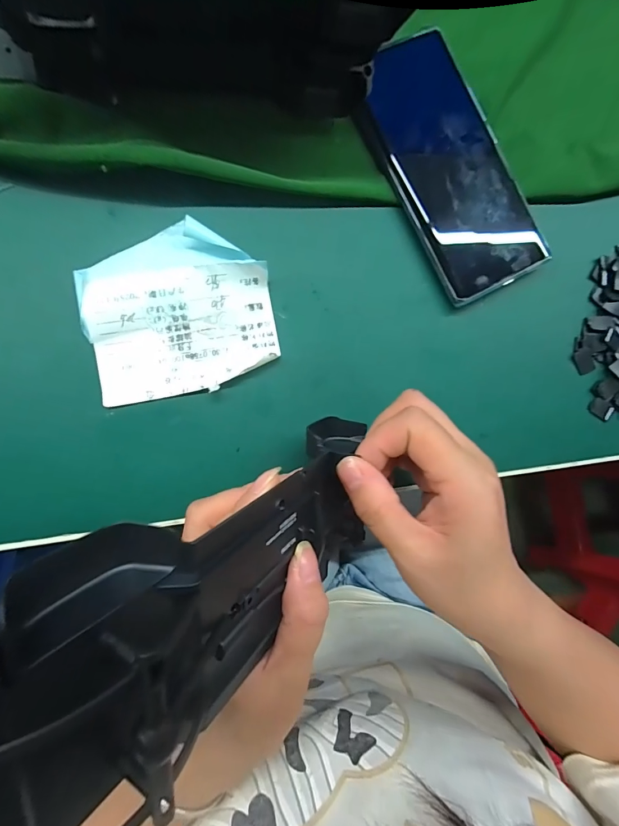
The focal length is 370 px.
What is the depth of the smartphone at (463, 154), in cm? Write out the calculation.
Edges: (382, 47), (506, 283)
True size parallel to the image plane ~ 16.3 cm
Apparent size = sqrt((506 - 382)**2 + (283 - 47)**2) = 267 px
Depth = focal length * true size / apparent size = 370 * 16.3 / 267 = 22.6 cm
